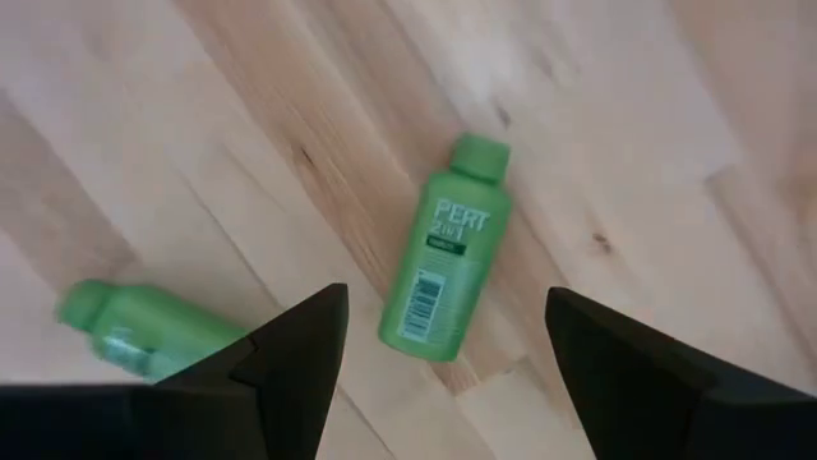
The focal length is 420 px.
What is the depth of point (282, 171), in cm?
19.4
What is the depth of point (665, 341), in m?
0.073
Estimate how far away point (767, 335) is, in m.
0.198
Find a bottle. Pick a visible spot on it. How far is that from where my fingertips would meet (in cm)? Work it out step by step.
Where the fingertips would meet: pixel (448, 302), depth: about 10.9 cm
Bottle: pixel (461, 217), depth: about 16.8 cm
Forward = object depth - fingertip depth = 16.8 - 10.9 = 5.9 cm
Right of the fingertips: about 1.1 cm
Down from the fingertips: about -2.4 cm
Straight-line distance = sqrt(forward^2 + right^2 + down^2) = sqrt(5.9^2 + 1.1^2 + (-2.4)^2) = 6.5 cm
